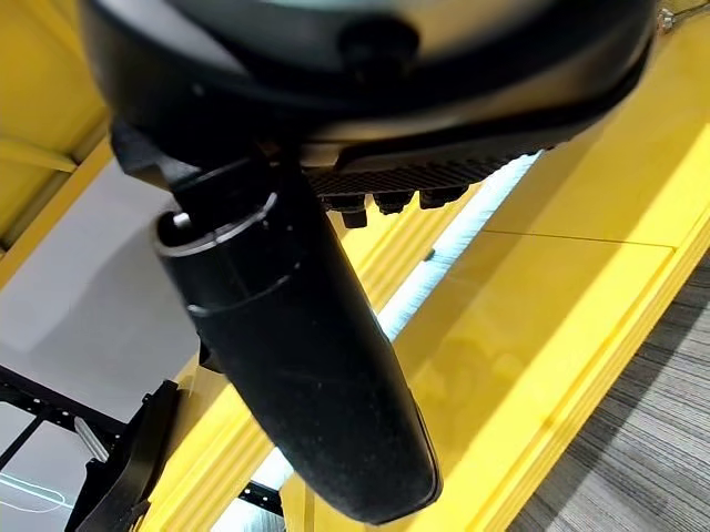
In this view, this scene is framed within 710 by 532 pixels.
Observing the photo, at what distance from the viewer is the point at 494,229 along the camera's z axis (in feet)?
2.670

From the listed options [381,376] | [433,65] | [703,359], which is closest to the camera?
[433,65]

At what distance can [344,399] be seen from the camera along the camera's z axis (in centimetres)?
6.5

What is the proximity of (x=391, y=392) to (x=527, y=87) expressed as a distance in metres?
0.059

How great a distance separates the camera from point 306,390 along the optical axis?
6.3 cm

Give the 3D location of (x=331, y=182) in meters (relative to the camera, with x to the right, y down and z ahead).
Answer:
(-0.005, -0.021, 0.073)

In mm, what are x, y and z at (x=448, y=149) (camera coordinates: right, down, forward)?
(17, -23, 61)

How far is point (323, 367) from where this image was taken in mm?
62

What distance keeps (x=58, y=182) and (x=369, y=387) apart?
64.1 centimetres

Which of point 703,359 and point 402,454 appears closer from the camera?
point 402,454

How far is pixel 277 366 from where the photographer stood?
6.1 centimetres

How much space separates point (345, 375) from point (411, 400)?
0.023m

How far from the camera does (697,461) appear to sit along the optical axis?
47.3 centimetres

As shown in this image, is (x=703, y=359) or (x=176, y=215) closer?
(x=176, y=215)

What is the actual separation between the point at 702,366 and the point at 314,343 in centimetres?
75.0

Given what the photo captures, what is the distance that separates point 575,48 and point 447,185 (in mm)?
36

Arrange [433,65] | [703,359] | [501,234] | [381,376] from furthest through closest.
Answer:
[501,234]
[703,359]
[381,376]
[433,65]

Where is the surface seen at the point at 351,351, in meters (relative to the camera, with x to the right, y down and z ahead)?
(-0.001, 0.014, 0.063)

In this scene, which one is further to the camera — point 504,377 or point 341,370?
point 504,377

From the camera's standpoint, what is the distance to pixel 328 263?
2.39 inches

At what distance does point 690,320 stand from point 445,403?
452 millimetres

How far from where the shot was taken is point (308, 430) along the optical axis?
66 mm

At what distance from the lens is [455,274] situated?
2.691 ft
